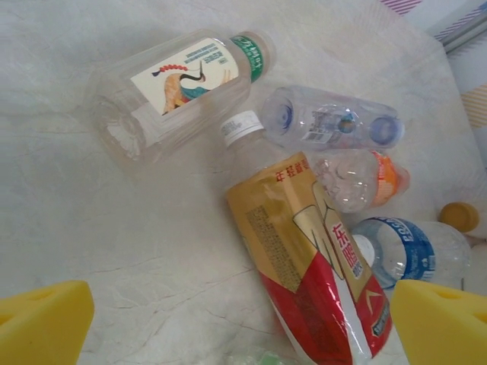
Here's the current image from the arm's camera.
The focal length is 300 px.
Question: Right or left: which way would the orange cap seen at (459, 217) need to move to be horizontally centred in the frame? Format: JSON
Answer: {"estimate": "left"}

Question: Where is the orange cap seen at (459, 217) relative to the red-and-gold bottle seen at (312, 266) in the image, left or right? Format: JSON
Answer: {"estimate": "right"}

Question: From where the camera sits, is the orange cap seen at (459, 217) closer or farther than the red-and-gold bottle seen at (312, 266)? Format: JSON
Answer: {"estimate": "farther"}

